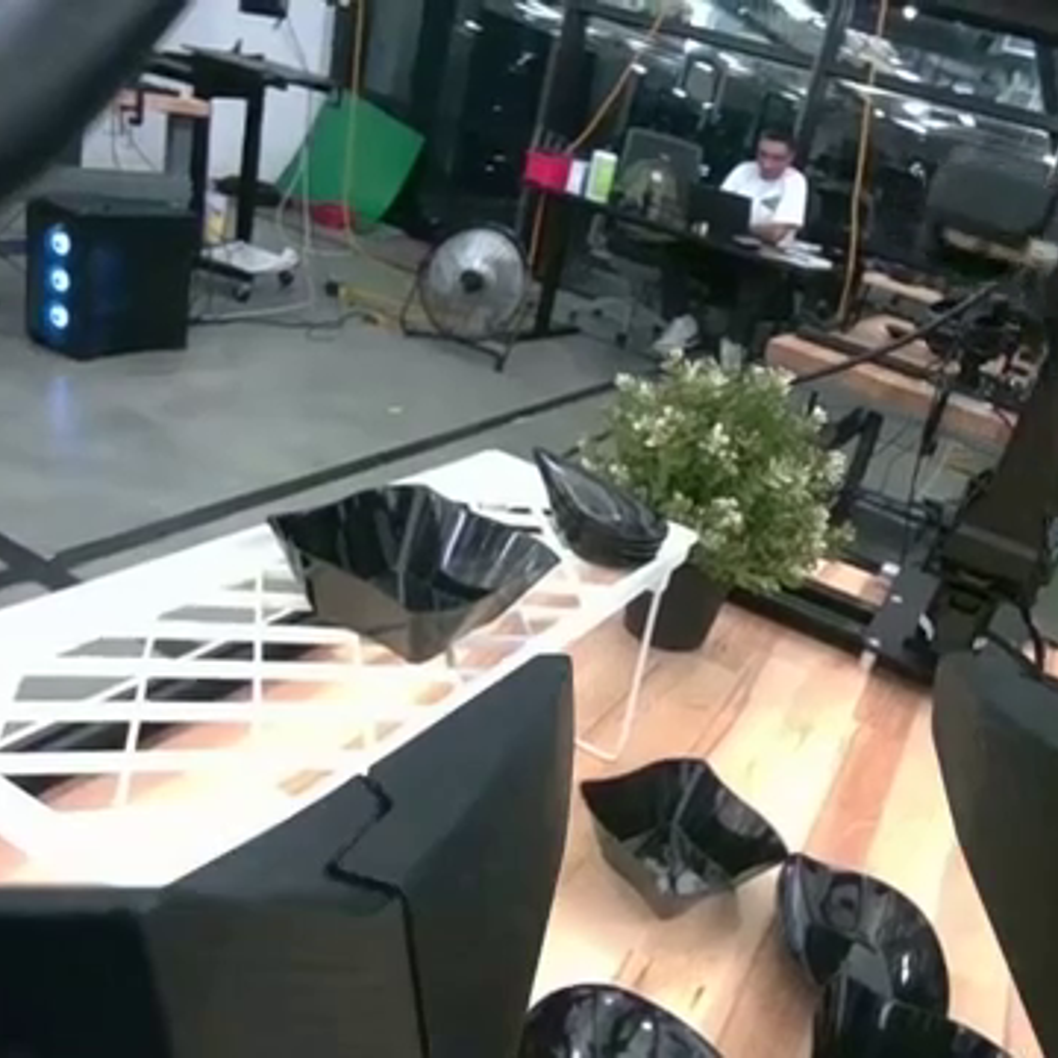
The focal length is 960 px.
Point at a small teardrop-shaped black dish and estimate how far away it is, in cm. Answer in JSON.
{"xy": [847, 915], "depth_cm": 46.9}
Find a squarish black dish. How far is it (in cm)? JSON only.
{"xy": [415, 571], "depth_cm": 39.2}
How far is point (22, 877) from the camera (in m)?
0.394
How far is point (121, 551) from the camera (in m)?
2.167
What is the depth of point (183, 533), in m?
2.301
